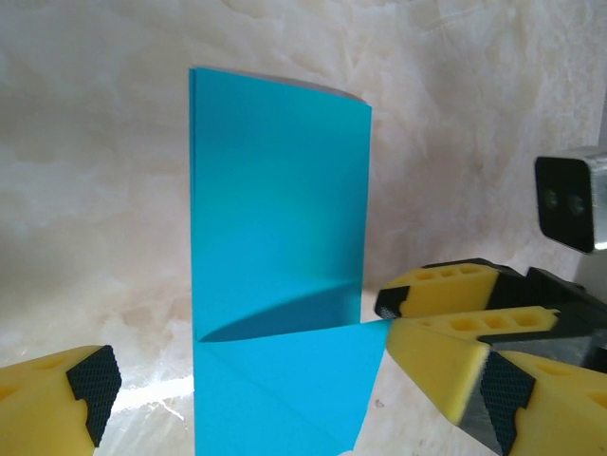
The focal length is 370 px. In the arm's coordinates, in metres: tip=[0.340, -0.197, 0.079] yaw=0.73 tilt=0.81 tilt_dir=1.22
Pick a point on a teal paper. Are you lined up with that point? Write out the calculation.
Teal paper: pixel (287, 360)
Going straight down, the gripper lands at: (182, 306)
Gap right in the image ≈ 0.052 m
Gap up in the image ≈ -0.037 m
Image right, in the arm's axes = (cos(yaw), sin(yaw)) = (cos(0.73), sin(0.73)) = (0.745, 0.667)
Image up, in the arm's axes = (-sin(yaw), cos(yaw)) = (-0.667, 0.745)
Move = gap right × image right + gap up × image up = 0.052 × (0.745, 0.667) + (-0.037) × (-0.667, 0.745) = (0.063, 0.007) m
Target = tip + move = (0.340, -0.197) + (0.063, 0.007) = (0.403, -0.190) m
Distance to move = √(0.063² + 0.007²) = 0.063 m
Lined up (within 0.02 m)? 0.063 ≥ 0.02, so no
